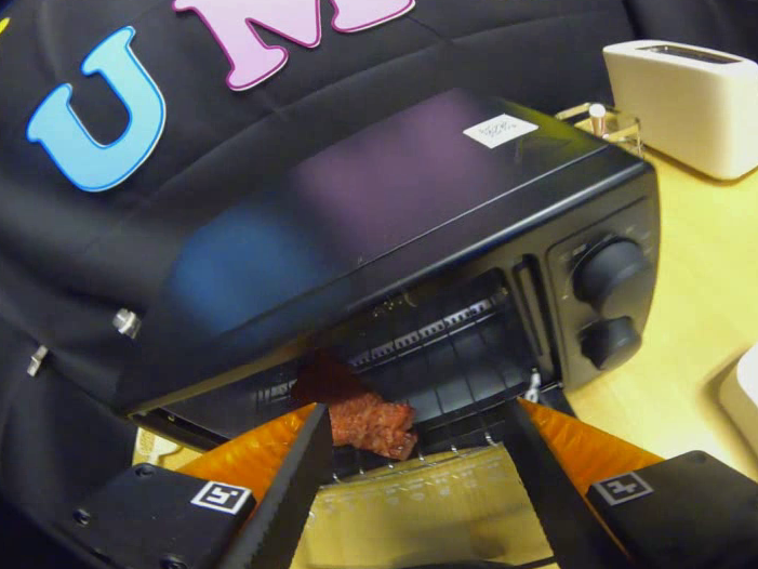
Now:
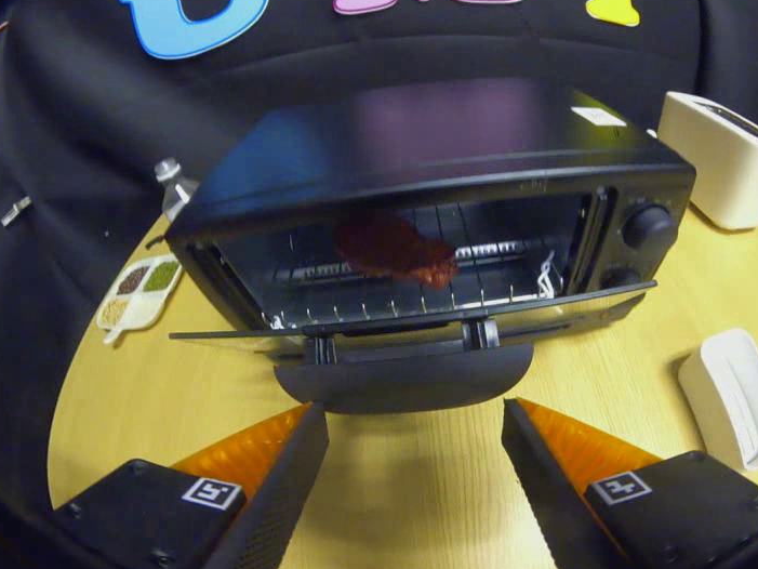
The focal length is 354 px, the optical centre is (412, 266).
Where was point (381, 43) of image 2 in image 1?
[295, 107]
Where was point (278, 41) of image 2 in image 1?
[195, 140]
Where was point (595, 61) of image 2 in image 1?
[522, 41]
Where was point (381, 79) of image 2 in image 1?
[312, 143]
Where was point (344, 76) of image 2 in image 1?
[275, 153]
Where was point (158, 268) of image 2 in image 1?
hidden
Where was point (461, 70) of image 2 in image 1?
[388, 105]
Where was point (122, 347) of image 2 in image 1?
hidden
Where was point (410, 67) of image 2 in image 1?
[335, 121]
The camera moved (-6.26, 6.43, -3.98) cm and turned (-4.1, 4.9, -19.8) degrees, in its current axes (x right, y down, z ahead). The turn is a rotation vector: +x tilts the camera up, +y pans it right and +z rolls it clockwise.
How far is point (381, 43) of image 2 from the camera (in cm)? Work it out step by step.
Match in image 1: (295, 107)
Lens distortion: too large to triangulate
Depth ≈ 52.7 cm
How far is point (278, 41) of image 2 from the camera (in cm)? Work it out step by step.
Match in image 1: (195, 140)
Lens distortion: too large to triangulate
Depth ≈ 49.4 cm
